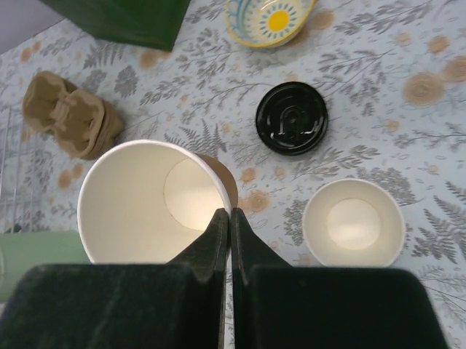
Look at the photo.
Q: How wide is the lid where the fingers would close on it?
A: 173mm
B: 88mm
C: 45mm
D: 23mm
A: B
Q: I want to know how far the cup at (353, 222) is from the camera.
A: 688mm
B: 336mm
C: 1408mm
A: B
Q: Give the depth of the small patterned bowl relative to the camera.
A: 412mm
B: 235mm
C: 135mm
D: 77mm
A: A
